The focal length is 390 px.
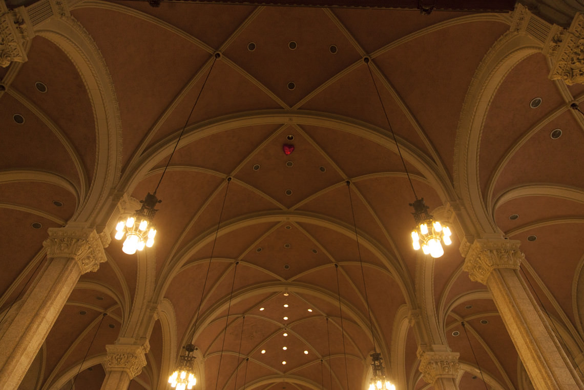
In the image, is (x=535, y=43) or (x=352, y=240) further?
(x=352, y=240)

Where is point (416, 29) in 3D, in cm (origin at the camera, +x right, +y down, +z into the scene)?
(300, -397, 934)

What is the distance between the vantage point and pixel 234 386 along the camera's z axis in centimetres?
2092

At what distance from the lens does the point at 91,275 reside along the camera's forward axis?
558 inches

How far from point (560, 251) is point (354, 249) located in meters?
6.87

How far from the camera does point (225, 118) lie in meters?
11.4

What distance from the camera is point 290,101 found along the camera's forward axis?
453 inches

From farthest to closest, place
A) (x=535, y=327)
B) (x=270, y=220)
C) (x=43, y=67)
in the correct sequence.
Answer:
(x=270, y=220) → (x=43, y=67) → (x=535, y=327)

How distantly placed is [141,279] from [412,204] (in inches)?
357

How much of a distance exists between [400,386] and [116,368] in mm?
9637

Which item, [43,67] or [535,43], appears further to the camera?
[43,67]

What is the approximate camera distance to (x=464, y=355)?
16.9 m

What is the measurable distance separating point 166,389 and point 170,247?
5.01 metres

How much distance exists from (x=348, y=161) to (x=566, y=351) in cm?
984

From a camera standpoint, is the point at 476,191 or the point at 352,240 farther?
the point at 352,240

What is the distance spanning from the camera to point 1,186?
1155 cm

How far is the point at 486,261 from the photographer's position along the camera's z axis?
26.1 feet

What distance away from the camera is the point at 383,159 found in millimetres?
11961

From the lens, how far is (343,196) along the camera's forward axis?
45.5 ft

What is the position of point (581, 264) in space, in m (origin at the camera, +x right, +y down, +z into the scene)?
(9.63, 2.31, 12.92)

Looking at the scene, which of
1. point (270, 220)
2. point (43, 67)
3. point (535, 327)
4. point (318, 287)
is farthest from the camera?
point (318, 287)

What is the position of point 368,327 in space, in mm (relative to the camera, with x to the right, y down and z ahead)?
(3276, 5664, 16625)

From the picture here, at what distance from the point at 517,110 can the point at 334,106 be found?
15.4ft
